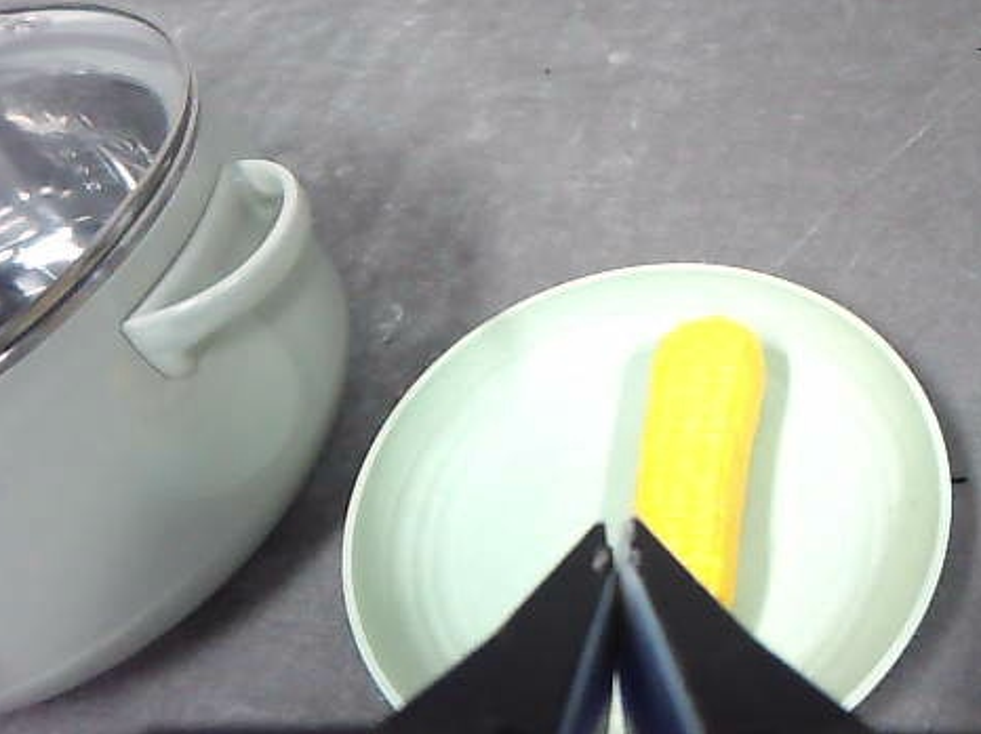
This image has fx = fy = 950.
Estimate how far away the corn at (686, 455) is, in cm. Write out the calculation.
Real size ~ 3.5 cm
Edges: (640, 449), (748, 464)
Apparent size = sqrt((748 - 640)**2 + (464 - 449)**2) = 109 px
Distance = focal length * real size / apparent size = 950 * 3.5 / 109 = 30.5 cm
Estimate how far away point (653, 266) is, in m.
0.37
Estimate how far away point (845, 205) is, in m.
0.41
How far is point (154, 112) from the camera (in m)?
0.36
